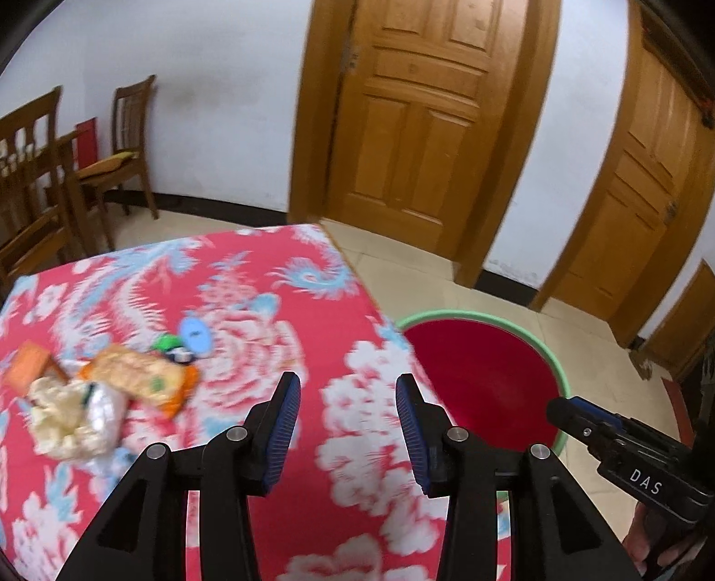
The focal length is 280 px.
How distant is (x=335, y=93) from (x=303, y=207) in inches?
23.96

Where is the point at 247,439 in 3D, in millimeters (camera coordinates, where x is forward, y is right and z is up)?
(70, -32, -43)

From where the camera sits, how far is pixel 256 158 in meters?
1.214

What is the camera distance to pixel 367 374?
230mm

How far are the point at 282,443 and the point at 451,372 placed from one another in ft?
1.235

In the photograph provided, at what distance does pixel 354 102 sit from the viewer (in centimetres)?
118.1

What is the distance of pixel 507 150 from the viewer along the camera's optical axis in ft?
3.066

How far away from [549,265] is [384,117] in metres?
1.080

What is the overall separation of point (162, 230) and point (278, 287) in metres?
1.509

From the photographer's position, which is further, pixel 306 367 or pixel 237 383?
pixel 306 367

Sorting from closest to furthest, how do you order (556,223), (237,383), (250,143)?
(237,383)
(556,223)
(250,143)

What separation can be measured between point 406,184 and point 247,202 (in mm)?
834

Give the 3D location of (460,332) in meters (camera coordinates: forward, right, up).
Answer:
(0.366, 0.141, -0.056)

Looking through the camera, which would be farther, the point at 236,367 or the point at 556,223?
the point at 556,223

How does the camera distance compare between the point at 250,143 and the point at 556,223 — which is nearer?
the point at 556,223

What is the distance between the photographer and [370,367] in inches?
9.33

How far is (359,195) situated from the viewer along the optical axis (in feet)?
4.843

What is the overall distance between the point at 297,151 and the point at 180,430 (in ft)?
4.026

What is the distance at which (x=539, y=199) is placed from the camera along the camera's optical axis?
3.256 ft

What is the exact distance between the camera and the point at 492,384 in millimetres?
378

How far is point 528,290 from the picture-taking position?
49.49 inches

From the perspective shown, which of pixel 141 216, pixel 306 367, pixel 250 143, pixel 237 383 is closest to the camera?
pixel 237 383

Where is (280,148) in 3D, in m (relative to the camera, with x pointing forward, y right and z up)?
(1.163, -0.353, 0.666)
